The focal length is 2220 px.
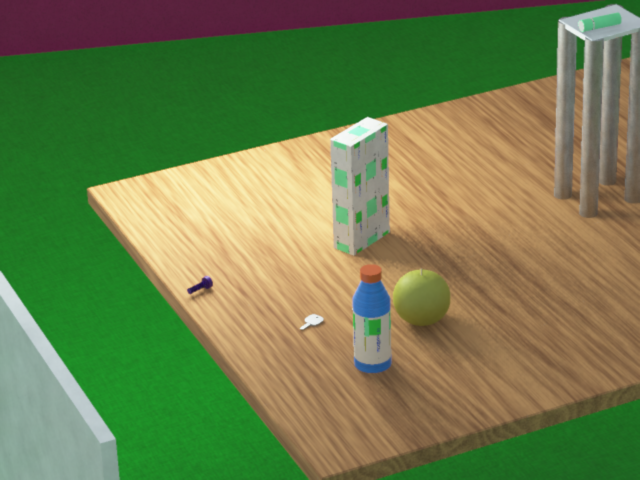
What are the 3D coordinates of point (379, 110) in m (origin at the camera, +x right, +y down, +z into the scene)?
(0.148, -0.323, 5.537)

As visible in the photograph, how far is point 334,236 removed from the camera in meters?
3.436

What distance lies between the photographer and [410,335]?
322.3 centimetres

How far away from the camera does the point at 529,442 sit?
4.282 m

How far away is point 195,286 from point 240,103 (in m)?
2.299

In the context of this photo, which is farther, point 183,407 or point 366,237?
point 183,407

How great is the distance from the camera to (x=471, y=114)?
12.572 ft

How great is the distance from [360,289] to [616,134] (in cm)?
66.8

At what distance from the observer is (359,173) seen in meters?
3.370

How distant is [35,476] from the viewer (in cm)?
311.7

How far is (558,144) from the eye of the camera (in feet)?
11.535

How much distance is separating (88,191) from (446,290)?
0.720 m

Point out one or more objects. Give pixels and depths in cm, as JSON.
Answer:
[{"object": "box", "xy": [360, 185], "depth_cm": 338.1}, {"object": "bottle", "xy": [371, 322], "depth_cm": 309.8}]

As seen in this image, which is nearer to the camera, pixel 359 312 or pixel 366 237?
pixel 359 312

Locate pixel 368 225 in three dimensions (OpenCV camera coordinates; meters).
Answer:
(0.075, -0.022, 3.432)

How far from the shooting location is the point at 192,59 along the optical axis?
5829 millimetres

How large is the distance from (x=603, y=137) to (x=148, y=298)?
1.510m

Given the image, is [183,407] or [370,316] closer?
[370,316]
